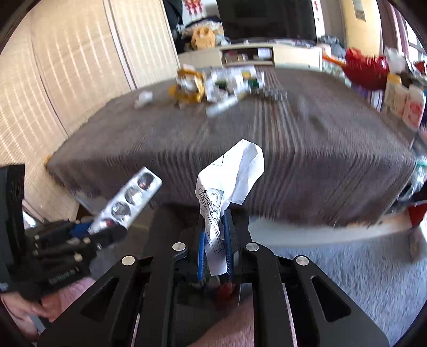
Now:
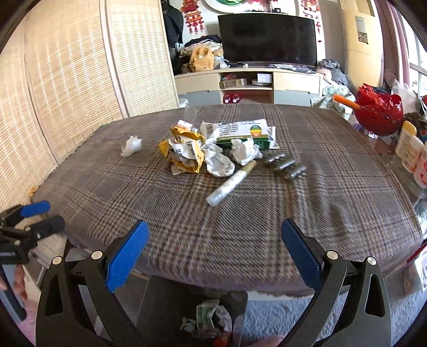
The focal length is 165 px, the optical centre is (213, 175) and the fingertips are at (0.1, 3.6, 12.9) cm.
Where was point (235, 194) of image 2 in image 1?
[228, 111]
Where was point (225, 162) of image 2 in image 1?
[221, 92]
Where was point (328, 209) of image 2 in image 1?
[308, 117]
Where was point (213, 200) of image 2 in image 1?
[210, 113]
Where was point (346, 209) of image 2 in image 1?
[324, 118]
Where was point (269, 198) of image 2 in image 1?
[256, 111]
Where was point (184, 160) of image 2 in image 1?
[188, 92]
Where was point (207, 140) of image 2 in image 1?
[206, 81]
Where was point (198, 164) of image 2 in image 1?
[199, 93]
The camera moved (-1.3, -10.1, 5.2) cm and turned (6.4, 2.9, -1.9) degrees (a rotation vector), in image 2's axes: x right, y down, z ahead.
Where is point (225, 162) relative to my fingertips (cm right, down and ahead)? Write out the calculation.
Same point in image 1: (221, 92)
Lens distortion: too large to triangulate
Depth by eye ≈ 24.6 cm
Right of the camera = (x − centre x) × depth ÷ focal length = (225 − 213) × 24.6 ÷ 165 = 1.8 cm
Down from the camera = (y − centre y) × depth ÷ focal length = (162 − 175) × 24.6 ÷ 165 = -1.9 cm
From the fingertips = (right, down, depth) − fingertips = (1.8, -1.9, 24.6) − (0.1, 3.6, 12.9) = (1.7, -5.5, 11.7) cm
Between the fingers? no
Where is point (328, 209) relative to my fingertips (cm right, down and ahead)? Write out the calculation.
Same point in image 1: (308, 117)
Lens distortion: too large to triangulate
Depth by eye ≈ 16.7 cm
Right of the camera ≈ 14.6 cm
Down from the camera ≈ 4.2 cm
From the fingertips = (right, down, depth) − fingertips = (14.6, 4.2, 16.7) − (0.1, 3.6, 12.9) = (14.5, 0.6, 3.8) cm
Between the fingers? no
